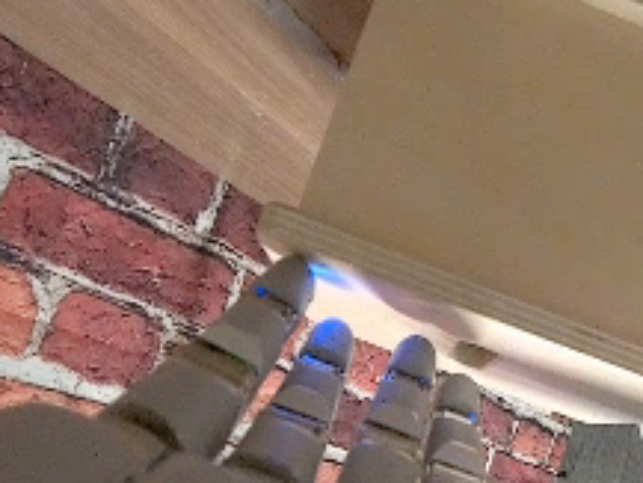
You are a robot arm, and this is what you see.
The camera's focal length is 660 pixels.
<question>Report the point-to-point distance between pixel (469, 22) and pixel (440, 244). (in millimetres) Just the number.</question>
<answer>64</answer>
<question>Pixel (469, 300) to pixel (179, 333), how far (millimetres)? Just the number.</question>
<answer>443</answer>
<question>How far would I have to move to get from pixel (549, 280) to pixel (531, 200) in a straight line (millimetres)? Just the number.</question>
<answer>22</answer>
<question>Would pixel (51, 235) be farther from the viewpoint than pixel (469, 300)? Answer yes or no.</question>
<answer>Yes</answer>
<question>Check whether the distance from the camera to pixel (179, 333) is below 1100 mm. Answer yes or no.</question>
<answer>Yes</answer>
